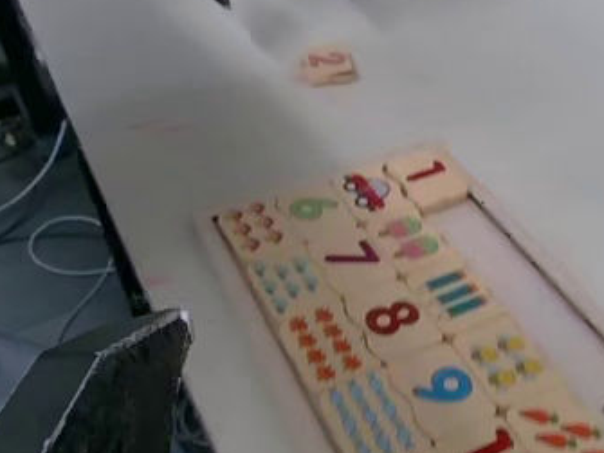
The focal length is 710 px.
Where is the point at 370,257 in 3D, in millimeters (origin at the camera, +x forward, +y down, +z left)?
(289, 13, -28)

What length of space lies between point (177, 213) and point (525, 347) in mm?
163

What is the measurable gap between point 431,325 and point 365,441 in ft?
0.182

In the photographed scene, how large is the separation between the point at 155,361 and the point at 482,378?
17.5 cm

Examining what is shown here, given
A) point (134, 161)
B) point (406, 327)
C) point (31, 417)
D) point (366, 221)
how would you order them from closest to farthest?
point (31, 417) → point (406, 327) → point (366, 221) → point (134, 161)

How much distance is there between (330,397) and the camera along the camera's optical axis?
0.782 ft

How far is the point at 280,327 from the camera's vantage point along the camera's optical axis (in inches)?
10.41

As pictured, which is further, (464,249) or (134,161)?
(134,161)

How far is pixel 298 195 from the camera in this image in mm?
323

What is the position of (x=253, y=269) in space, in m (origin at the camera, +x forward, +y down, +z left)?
(0.288, 0.018, 0.019)

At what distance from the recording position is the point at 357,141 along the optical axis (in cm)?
35.9

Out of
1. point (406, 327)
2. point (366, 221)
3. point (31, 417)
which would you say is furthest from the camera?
point (366, 221)

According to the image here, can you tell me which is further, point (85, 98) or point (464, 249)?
point (85, 98)

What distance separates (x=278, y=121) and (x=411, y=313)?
5.89 inches

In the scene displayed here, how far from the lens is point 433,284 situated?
276 millimetres

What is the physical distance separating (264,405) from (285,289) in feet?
0.171

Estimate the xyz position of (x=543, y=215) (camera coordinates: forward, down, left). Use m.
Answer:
(0.309, -0.005, -0.108)

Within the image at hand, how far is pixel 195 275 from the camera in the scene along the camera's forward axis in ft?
0.963

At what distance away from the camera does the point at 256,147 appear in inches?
14.13

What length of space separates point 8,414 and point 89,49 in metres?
0.402

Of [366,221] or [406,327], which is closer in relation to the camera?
[406,327]

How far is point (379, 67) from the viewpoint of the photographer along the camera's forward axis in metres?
0.411

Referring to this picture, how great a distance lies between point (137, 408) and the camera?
8.4 cm
